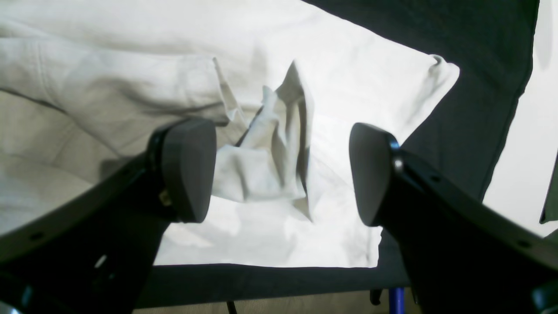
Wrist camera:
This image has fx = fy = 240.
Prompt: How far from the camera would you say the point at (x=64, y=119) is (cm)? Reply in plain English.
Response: Relative to the camera, the point at (x=64, y=119) sits at a depth of 13.0 cm.

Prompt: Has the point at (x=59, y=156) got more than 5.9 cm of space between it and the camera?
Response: Yes

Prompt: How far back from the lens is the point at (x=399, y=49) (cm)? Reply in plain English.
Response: Measured from the camera, the point at (x=399, y=49) is 18.0 cm away.

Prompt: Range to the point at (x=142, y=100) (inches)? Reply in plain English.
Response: The point at (x=142, y=100) lies at roughly 4.4 in from the camera.

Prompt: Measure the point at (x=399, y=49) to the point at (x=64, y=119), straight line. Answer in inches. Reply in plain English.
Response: The distance from the point at (x=399, y=49) to the point at (x=64, y=119) is 8.8 in.

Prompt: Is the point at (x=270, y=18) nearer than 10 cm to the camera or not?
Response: No

